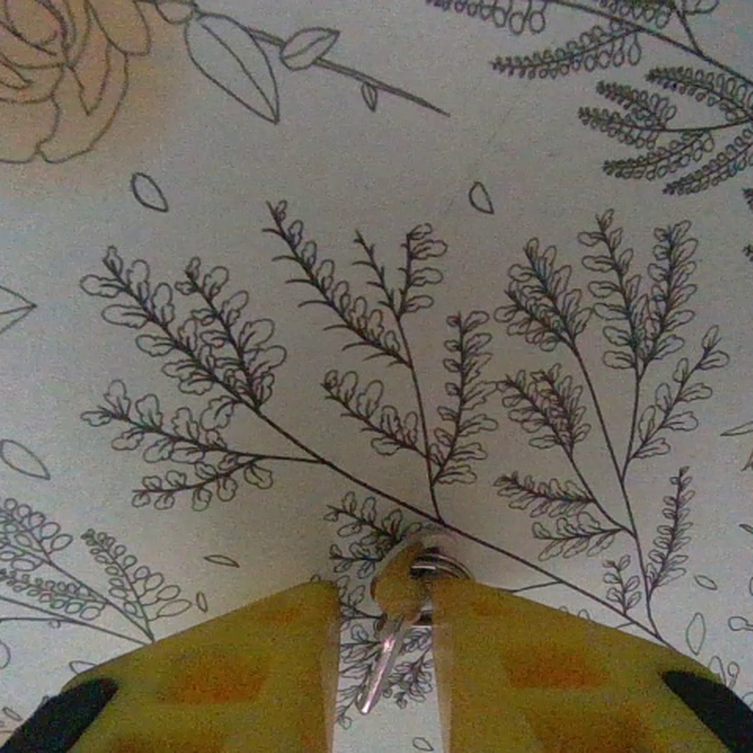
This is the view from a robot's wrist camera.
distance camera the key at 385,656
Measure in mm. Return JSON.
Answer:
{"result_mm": 102}
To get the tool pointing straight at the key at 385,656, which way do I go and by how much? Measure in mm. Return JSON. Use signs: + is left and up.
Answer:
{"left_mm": 0, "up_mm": -14}
